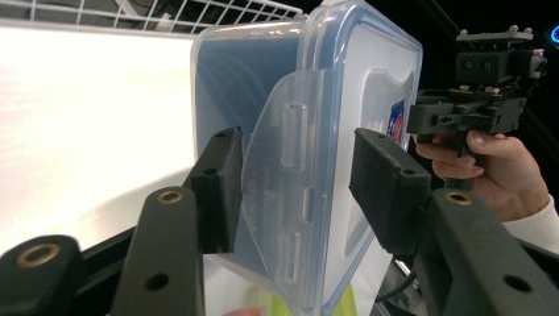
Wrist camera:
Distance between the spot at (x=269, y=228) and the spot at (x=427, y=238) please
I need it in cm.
9 cm
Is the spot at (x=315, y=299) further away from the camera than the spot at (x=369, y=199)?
Yes
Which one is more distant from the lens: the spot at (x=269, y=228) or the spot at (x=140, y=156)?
The spot at (x=140, y=156)
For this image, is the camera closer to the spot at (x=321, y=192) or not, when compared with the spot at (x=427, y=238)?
No
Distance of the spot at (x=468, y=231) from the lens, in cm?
6 cm
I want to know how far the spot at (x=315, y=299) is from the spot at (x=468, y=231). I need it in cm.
10 cm
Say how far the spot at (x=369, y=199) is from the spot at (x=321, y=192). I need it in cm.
3 cm
